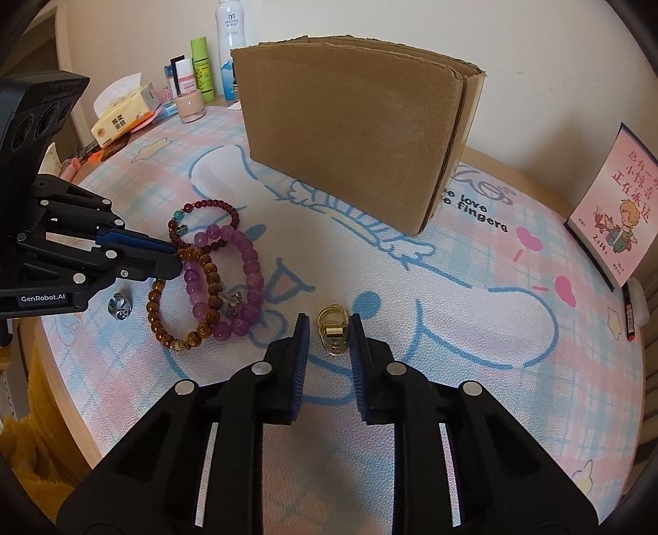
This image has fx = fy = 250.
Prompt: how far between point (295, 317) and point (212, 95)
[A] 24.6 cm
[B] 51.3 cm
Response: B

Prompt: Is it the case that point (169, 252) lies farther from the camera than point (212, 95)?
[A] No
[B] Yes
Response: A

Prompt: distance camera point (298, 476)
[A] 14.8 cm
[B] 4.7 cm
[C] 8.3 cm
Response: C

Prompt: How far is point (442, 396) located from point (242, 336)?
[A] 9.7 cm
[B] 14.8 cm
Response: A

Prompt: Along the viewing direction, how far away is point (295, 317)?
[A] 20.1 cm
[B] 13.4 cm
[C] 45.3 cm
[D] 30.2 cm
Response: B

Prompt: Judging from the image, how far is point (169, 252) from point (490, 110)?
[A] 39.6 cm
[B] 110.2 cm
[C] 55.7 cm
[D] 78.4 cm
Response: A

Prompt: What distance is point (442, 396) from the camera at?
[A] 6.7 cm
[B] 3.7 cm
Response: A

